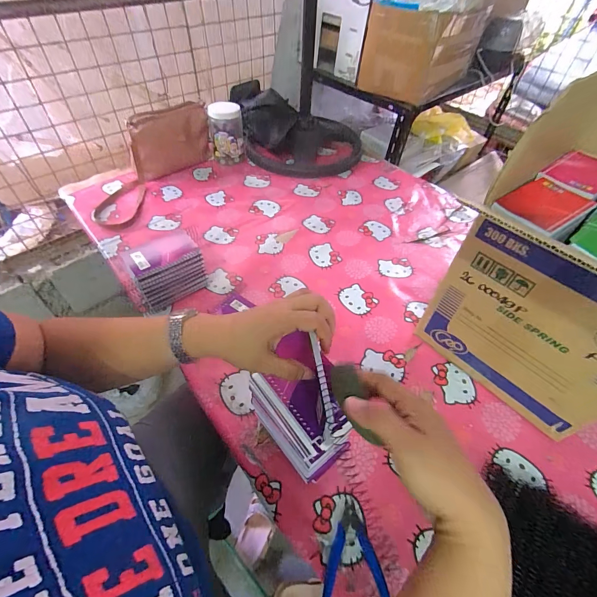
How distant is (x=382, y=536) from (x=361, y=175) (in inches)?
37.14

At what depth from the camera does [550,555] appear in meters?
0.396

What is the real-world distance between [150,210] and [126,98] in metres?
0.351

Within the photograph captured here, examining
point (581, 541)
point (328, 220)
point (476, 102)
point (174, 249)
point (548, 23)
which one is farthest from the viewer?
point (476, 102)

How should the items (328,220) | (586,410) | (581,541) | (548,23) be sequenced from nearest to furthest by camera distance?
1. (581,541)
2. (586,410)
3. (328,220)
4. (548,23)

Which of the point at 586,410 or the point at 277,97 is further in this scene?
the point at 277,97

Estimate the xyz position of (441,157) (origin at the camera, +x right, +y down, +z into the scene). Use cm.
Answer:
(55.1, -54.2, 127.3)

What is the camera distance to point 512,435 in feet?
1.744

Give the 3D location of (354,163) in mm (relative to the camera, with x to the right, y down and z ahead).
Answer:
(178, -435, 1065)

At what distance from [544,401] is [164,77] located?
1225 mm

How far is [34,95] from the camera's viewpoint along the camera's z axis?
0.805 meters

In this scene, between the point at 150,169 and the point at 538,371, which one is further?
the point at 150,169

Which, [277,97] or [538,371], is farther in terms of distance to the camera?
[277,97]

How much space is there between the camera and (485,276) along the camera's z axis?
1.570 feet

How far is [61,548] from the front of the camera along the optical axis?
18.5 cm

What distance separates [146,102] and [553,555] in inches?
51.93

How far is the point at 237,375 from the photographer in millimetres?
578

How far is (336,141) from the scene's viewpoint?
1.170 m

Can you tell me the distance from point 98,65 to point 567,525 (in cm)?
132.6

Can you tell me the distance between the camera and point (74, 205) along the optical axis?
901 millimetres

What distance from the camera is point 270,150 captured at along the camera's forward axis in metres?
1.083

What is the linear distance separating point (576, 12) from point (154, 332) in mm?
1789

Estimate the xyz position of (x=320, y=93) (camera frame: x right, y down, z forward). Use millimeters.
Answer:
(90, -874, 1411)
